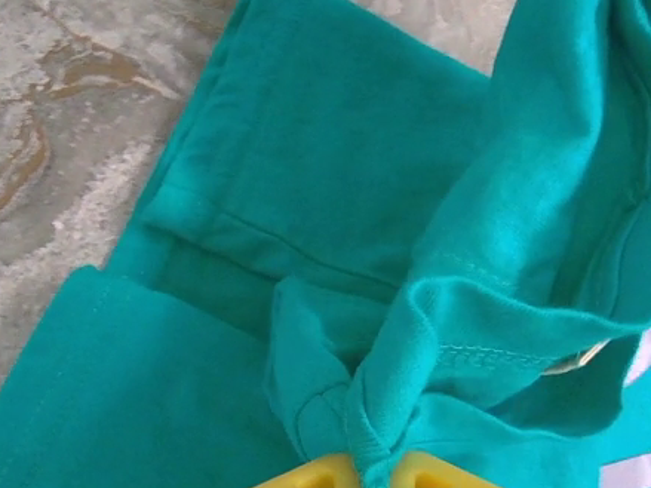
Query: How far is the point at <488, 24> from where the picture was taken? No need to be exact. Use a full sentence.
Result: The distance from the camera to the point at <488, 24> comes out to 261 millimetres.
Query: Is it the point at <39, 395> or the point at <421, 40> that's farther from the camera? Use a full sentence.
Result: Depth comparison of the point at <39, 395> and the point at <421, 40>: the farther is the point at <421, 40>.
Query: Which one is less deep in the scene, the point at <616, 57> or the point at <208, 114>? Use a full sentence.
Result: Comparing the point at <616, 57> with the point at <208, 114>, the nearer to the camera is the point at <616, 57>.
